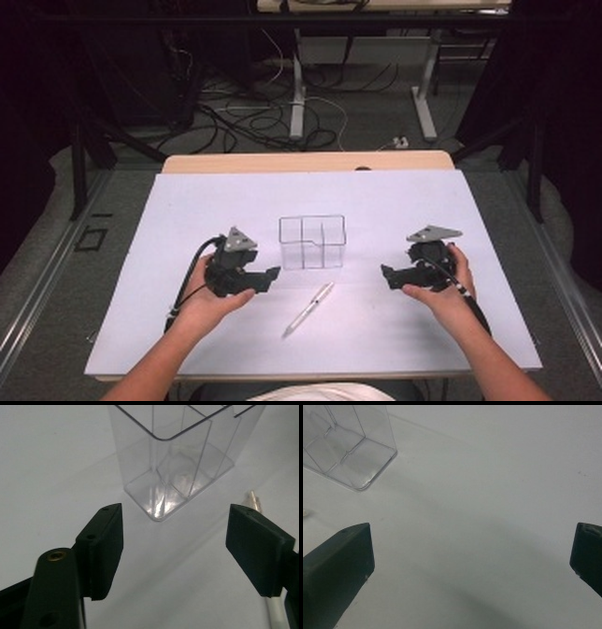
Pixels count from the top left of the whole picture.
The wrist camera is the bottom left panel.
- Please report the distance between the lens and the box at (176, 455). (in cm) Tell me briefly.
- 13.0 centimetres or so.
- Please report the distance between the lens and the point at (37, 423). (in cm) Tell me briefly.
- 27.5 centimetres or so.
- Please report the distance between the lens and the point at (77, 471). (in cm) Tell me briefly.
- 23.5 centimetres or so.
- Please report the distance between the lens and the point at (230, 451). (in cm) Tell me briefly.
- 19.3 centimetres or so.
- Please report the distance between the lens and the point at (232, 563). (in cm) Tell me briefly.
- 18.2 centimetres or so.
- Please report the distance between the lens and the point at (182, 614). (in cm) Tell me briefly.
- 16.3 centimetres or so.
